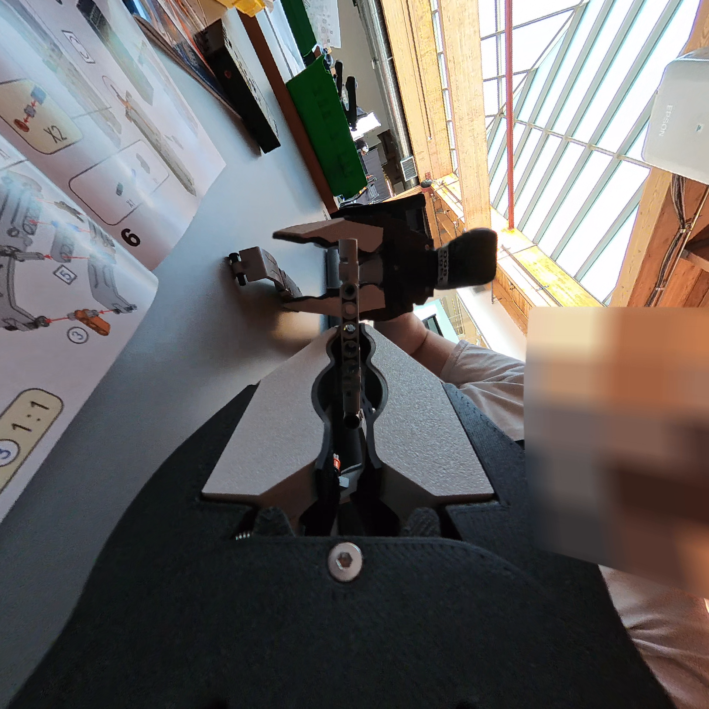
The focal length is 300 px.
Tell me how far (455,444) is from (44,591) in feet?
0.36

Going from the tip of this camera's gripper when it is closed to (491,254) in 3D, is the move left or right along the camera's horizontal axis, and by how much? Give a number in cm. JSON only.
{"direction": "right", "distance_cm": 10.8}

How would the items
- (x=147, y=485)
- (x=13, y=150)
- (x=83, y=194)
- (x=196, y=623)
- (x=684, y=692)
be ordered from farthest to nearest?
(x=684, y=692), (x=83, y=194), (x=13, y=150), (x=147, y=485), (x=196, y=623)

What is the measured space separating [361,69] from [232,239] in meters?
6.65

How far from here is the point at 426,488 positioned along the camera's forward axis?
2.56 inches

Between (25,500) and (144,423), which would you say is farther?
(144,423)

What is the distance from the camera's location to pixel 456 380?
49.8 cm

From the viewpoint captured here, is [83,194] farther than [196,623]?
Yes

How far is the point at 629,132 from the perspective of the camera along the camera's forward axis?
4005mm

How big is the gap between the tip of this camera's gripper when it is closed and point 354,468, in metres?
0.08

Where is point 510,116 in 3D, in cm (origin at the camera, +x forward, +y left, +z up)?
(499.6, -262.7, 399.8)

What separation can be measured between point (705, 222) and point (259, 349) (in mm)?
3736

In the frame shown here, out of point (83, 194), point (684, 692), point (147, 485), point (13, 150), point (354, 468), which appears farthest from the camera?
point (684, 692)

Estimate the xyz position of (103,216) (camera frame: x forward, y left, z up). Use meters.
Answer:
(0.121, 0.102, 0.056)

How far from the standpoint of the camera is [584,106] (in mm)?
4730

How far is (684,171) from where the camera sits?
1766mm

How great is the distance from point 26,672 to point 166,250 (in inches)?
5.76

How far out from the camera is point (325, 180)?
2.643ft

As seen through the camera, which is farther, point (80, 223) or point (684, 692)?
point (684, 692)

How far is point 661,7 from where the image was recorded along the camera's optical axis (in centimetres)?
353.9

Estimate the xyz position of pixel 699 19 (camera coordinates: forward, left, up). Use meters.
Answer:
(1.695, -1.964, 1.910)

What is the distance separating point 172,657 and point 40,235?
0.11 m

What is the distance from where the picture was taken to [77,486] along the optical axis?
0.09 meters

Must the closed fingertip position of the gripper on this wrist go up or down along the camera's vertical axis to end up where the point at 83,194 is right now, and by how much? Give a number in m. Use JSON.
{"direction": "up", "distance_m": 0.048}

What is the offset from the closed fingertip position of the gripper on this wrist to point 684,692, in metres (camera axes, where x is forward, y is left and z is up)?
(0.064, -0.241, -0.261)

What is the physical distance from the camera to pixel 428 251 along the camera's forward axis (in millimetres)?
303

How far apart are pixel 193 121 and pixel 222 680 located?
31.0 cm
